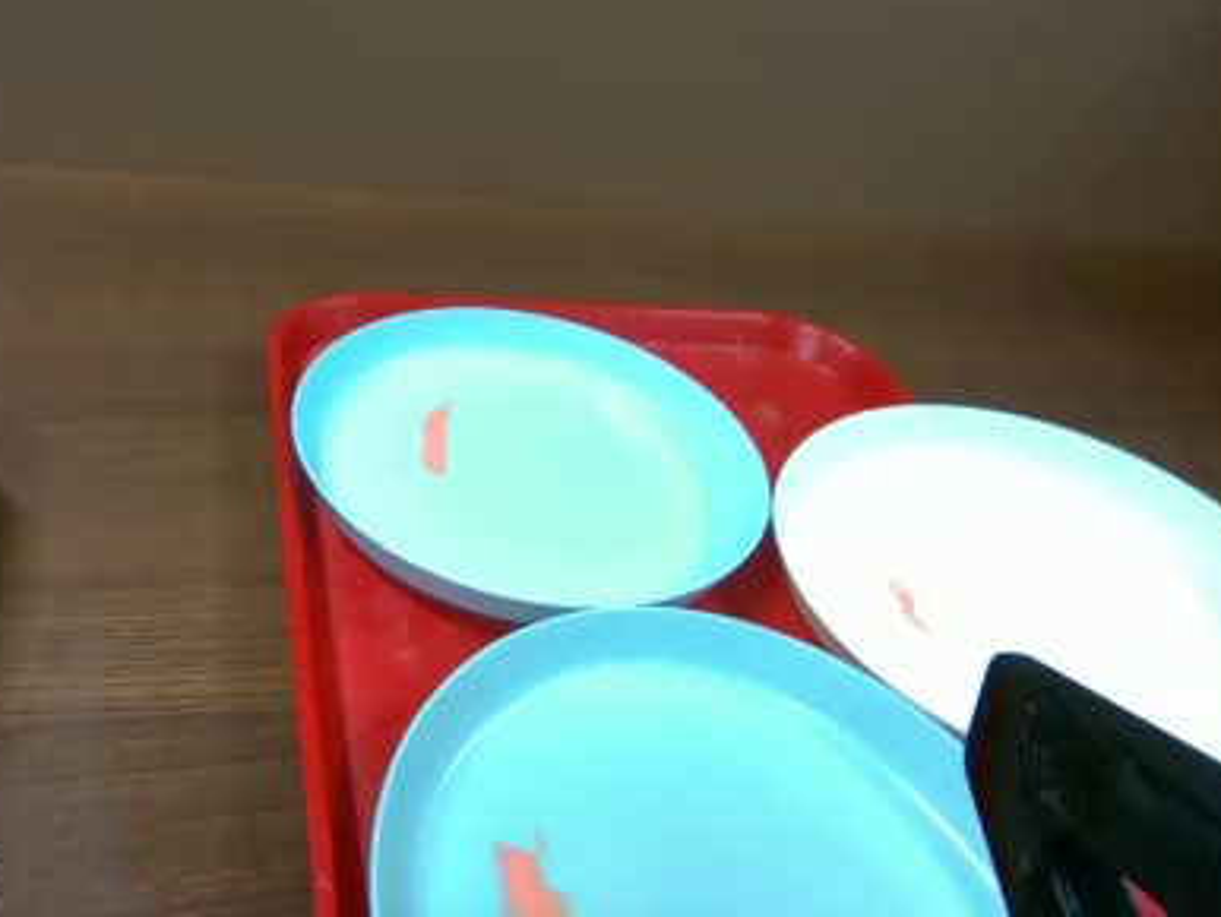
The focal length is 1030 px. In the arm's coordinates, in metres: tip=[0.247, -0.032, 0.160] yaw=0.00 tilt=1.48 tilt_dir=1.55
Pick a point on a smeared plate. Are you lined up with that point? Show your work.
Smeared plate: pixel (539, 475)
Where the gripper would land if lowered vertically: below the picture
Error right in the picture: about 0.062 m
Error up in the picture: about 0.260 m
Picture right, in the arm's axes = (cos(yaw), sin(yaw)) = (cos(0.00), sin(0.00)) = (1.000, 0.000)
Picture up, in the arm's axes = (-sin(yaw), cos(yaw)) = (0.000, 1.000)
Move = error right * picture right + error up * picture up = 0.062 * (1.000, 0.000) + 0.260 * (0.000, 1.000) = (0.062, 0.260) m
Target = tip + move = (0.247, -0.032) + (0.062, 0.260) = (0.309, 0.228) m
Distance to move = sqrt(0.062^2 + 0.260^2) = 0.267 m
Lined up (within 0.02 m)? 0.267 >= 0.02, so no
